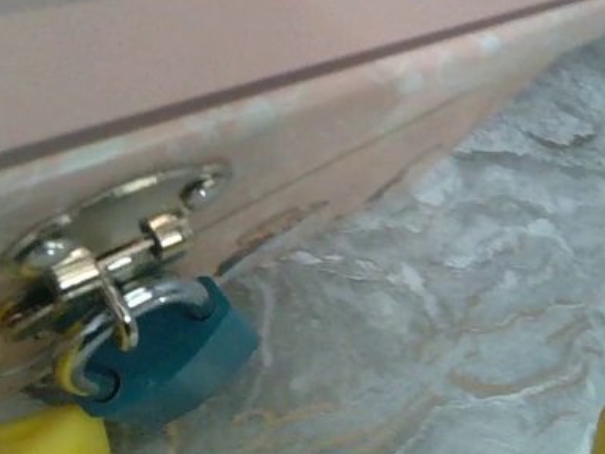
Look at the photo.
Reading the picture as a north-up map, is the metal hasp at pixel (x=114, y=242) further north than the padlock at pixel (x=179, y=358)?
yes
If the photo were a map with north at the top, would the padlock at pixel (x=179, y=358) be north of the metal hasp at pixel (x=114, y=242)?
no
If you counted objects on each side of the photo's vertical midline, which side's count, right or left, would include the padlock at pixel (x=179, y=358)?
left
